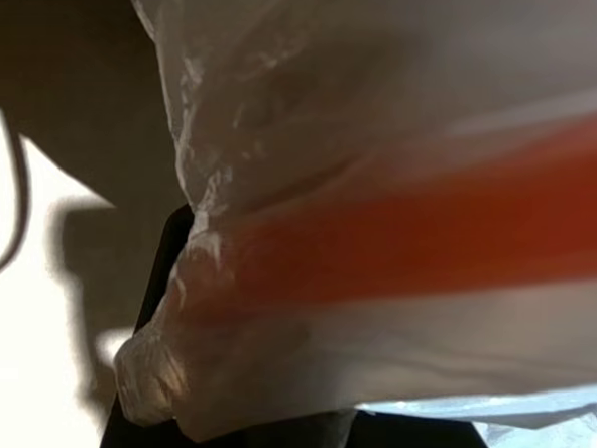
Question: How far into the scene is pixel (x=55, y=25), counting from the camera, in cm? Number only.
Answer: 29.5

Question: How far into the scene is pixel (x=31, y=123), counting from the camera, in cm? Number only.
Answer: 30.7

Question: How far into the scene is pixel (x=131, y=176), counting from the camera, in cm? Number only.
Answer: 34.3

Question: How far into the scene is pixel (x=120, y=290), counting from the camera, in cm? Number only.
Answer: 36.7

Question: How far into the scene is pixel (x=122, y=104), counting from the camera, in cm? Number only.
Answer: 32.4

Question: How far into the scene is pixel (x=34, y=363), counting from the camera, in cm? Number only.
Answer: 36.2

